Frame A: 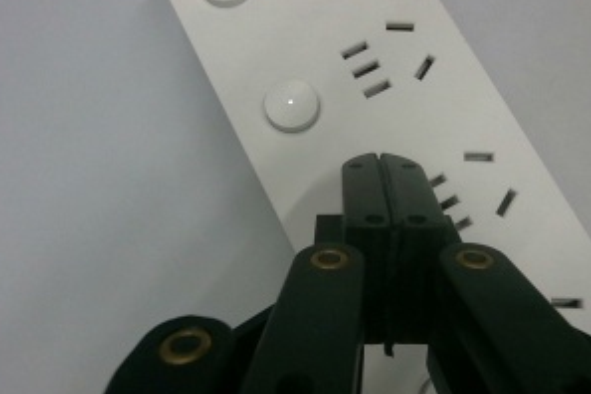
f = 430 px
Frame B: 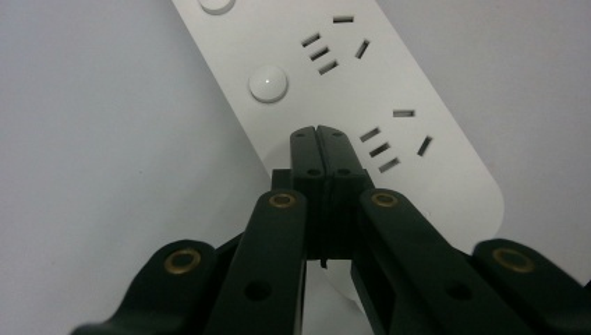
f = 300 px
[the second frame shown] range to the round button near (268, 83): 11.3 centimeters
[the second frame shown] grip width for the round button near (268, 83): 1.4 centimeters
